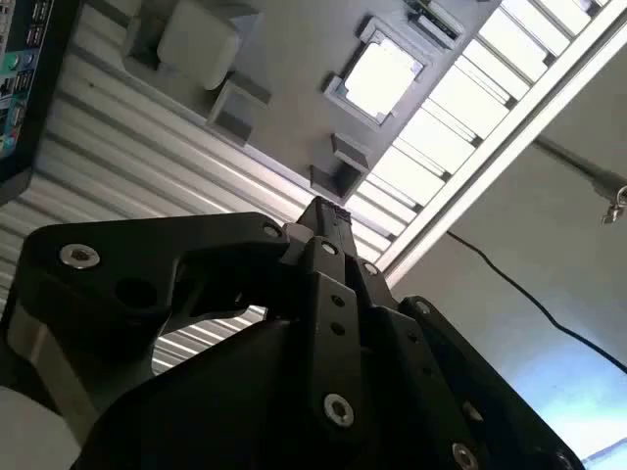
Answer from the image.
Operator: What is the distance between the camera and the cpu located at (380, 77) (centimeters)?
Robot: Measured from the camera, the cpu located at (380, 77) is 29.1 centimeters away.
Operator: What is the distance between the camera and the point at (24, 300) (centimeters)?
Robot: Measured from the camera, the point at (24, 300) is 6.9 centimeters away.
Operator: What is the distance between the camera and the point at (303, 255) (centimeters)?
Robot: Measured from the camera, the point at (303, 255) is 11.2 centimeters away.
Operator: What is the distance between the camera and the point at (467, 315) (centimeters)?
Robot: Measured from the camera, the point at (467, 315) is 159.5 centimeters away.
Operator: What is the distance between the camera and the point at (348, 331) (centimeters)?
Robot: Measured from the camera, the point at (348, 331) is 8.4 centimeters away.
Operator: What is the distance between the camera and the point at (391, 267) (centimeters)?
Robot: Measured from the camera, the point at (391, 267) is 41.3 centimeters away.
